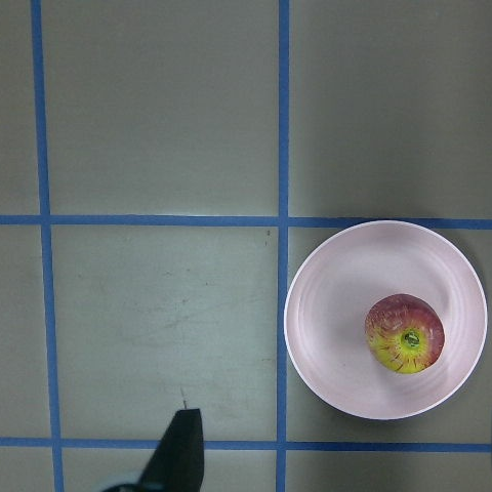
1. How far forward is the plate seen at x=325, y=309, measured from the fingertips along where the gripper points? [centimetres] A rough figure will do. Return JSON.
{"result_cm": 32}
